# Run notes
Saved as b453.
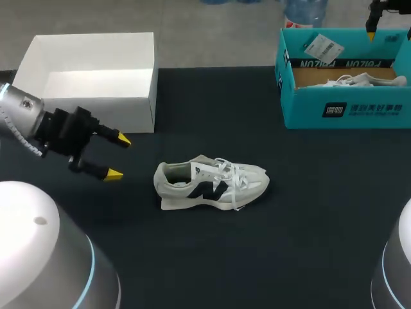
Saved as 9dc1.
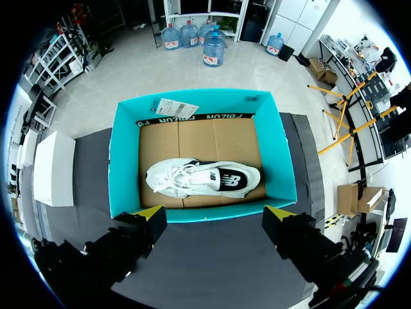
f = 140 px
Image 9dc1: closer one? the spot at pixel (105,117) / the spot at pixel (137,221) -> The spot at pixel (137,221)
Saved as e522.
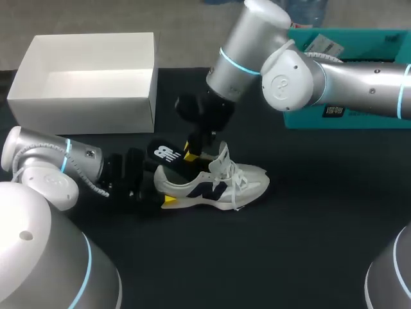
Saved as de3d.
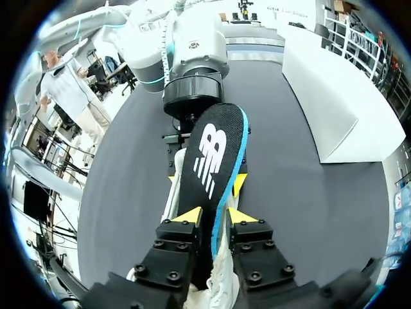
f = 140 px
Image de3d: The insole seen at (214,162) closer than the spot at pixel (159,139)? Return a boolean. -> True
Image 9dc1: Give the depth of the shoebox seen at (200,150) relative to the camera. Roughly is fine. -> Approximately 41 cm
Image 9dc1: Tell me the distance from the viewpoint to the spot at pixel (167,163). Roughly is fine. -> Approximately 34 cm
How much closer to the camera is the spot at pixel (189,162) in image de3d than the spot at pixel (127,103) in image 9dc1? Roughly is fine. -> 15 cm
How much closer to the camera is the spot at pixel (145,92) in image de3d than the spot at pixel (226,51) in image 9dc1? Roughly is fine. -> 116 cm
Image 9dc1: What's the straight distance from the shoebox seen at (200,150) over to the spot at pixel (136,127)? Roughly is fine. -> Approximately 22 cm
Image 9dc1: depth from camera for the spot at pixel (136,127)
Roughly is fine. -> Approximately 37 cm
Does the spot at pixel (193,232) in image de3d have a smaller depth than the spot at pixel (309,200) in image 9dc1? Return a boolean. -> True
